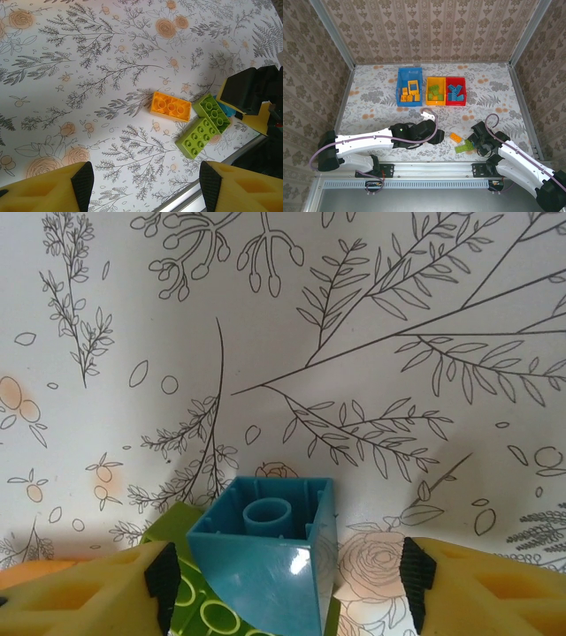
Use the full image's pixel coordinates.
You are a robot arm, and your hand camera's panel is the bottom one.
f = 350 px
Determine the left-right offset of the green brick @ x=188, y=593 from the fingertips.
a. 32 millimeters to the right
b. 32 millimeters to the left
b
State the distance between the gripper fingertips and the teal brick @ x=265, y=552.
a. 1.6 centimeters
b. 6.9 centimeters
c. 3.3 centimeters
a
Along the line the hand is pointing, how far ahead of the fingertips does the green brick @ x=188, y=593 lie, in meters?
0.006 meters
